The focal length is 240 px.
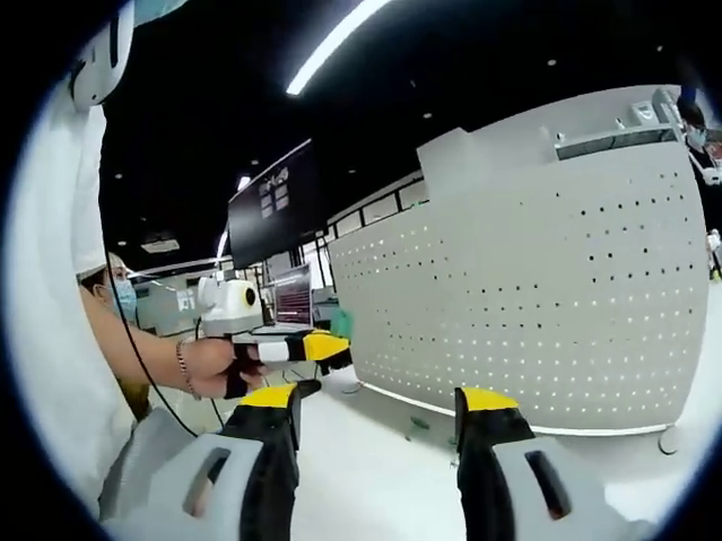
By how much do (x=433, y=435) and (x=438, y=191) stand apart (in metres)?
2.904

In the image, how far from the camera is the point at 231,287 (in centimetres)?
25.5

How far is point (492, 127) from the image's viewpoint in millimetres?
2122

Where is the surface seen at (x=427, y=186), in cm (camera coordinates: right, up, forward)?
(85.4, 109.2, 288.9)

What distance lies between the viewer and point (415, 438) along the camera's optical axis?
1.036 feet

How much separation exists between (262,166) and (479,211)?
3.300m

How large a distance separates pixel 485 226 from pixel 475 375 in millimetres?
224

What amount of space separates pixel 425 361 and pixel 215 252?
609.8 centimetres

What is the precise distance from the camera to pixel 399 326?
432mm

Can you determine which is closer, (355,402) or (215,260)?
(355,402)

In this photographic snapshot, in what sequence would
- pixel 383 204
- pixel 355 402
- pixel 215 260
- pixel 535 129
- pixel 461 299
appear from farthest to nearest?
pixel 215 260 → pixel 383 204 → pixel 535 129 → pixel 355 402 → pixel 461 299

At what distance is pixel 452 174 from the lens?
2.617 meters

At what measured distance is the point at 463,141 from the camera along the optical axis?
243.0cm

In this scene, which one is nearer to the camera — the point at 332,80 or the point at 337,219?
the point at 332,80

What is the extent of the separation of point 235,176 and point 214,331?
3.511 metres

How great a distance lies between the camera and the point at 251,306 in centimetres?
27.4

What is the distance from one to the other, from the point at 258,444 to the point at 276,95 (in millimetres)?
2629

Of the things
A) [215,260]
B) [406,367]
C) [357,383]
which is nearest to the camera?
[406,367]

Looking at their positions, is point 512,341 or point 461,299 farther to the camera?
point 461,299

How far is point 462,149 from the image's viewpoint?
96.92 inches

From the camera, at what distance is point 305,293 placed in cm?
86.7

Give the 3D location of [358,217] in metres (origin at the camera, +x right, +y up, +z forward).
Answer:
(-0.051, 1.099, 4.872)

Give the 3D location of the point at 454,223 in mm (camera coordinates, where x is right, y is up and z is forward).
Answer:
(132, 68, 315)
